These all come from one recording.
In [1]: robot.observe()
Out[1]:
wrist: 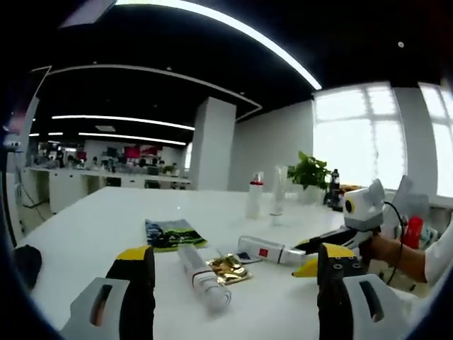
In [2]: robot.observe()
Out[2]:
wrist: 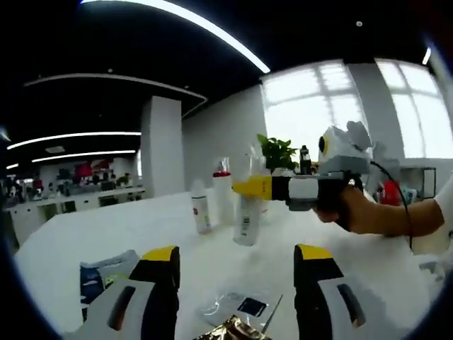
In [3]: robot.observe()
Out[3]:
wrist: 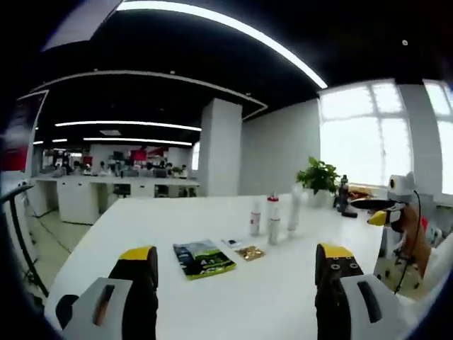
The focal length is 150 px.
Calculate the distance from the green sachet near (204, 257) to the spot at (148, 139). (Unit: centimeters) 527.7 centimeters.
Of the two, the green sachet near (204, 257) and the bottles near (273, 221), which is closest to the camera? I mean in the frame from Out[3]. The green sachet.
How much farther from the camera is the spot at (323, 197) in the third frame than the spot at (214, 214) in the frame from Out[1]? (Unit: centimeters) 42.0 centimeters.
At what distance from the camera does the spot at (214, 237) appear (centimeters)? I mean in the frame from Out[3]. 45.1 centimeters.
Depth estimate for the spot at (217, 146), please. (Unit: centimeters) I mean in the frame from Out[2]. 302.8 centimeters.
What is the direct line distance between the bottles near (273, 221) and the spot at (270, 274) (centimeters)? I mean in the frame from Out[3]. 17.6 centimeters.
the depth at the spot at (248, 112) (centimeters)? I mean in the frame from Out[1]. 349.5 centimeters.
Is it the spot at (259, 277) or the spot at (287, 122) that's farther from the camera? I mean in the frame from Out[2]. The spot at (287, 122).
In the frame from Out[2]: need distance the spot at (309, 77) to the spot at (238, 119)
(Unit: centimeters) 153.7 centimeters.
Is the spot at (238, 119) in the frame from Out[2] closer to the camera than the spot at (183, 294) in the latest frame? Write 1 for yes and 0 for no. 0
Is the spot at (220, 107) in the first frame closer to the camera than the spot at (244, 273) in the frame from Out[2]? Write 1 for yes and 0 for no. 0
